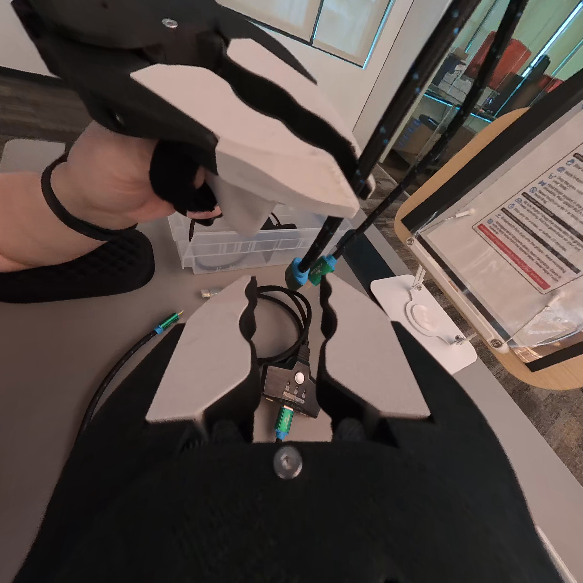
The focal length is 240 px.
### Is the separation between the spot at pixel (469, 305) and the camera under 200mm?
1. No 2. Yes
1

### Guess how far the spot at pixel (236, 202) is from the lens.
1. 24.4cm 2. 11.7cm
2

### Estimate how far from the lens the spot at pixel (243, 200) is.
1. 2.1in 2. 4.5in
2

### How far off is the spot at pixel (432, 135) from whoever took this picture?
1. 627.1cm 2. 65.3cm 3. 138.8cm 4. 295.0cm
4

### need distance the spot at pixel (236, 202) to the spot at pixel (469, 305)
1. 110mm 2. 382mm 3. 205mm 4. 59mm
2

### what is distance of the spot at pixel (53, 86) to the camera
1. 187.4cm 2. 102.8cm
1

